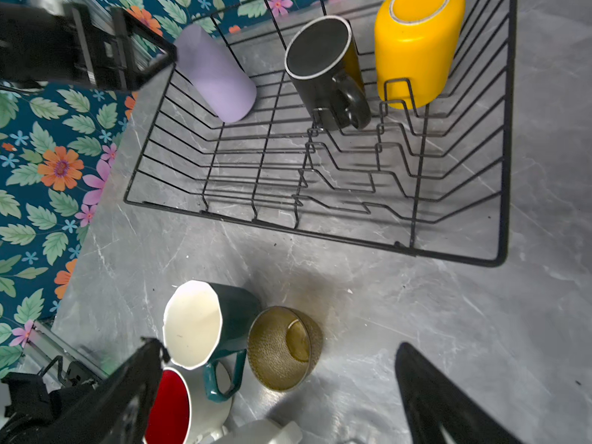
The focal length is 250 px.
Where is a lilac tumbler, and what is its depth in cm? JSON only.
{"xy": [209, 66], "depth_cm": 37.2}
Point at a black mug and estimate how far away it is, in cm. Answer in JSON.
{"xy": [321, 55], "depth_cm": 27.7}
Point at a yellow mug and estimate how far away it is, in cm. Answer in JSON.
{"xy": [418, 22], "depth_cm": 23.3}
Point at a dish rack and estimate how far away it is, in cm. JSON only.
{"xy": [403, 186], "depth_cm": 31.7}
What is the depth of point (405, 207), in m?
0.310
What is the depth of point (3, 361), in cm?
57.9
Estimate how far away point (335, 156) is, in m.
0.371
